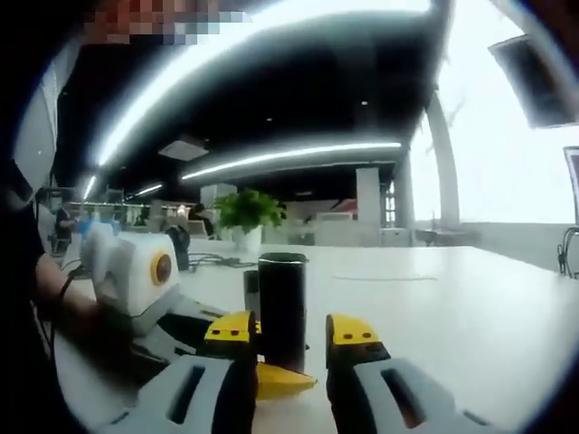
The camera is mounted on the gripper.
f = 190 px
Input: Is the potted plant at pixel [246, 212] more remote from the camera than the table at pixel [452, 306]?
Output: Yes.
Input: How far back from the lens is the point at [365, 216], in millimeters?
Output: 4921 mm.
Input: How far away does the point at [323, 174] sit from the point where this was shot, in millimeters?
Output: 5369 mm.
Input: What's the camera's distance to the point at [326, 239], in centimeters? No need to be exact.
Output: 146 cm.
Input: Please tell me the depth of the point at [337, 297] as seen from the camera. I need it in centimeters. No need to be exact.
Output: 35 cm.
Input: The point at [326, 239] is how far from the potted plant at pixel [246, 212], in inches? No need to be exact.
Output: 31 in.
